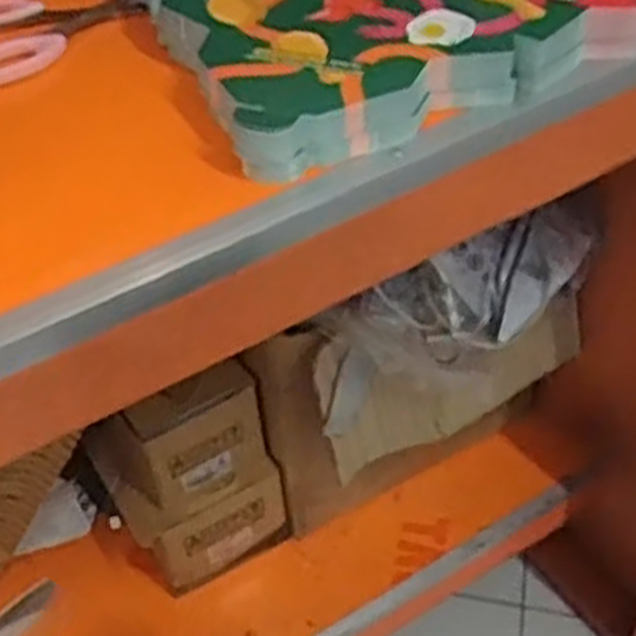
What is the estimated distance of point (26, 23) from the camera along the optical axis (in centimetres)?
51.4

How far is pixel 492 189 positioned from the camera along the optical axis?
1.536ft

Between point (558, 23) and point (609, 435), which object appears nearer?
point (558, 23)

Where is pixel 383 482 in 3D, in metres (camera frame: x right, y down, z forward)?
(0.070, 0.179, 1.120)

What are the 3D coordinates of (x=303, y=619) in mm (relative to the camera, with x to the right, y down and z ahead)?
(-15, 298, 1014)

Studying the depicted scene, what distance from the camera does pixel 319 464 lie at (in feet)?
3.26

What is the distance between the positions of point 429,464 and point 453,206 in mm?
708

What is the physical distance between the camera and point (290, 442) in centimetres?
97.0

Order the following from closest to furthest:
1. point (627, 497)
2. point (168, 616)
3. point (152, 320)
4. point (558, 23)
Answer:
point (152, 320)
point (558, 23)
point (168, 616)
point (627, 497)

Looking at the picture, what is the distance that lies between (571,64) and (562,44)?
17 millimetres

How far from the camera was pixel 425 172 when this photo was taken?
43.9 cm

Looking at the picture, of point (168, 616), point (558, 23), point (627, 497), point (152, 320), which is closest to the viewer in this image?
point (152, 320)

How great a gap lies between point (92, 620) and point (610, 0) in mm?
788

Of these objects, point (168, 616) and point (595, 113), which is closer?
point (595, 113)

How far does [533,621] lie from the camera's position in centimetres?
121.0

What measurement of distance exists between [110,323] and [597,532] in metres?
0.89

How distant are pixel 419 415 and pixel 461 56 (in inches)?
21.03

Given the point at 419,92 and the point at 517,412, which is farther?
the point at 517,412

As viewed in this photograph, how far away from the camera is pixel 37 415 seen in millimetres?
391

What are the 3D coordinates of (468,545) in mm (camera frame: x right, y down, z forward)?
(153, 232, 1056)

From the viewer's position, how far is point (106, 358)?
15.50 inches

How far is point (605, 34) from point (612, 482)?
0.74 meters

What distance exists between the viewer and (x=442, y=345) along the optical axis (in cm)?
85.6
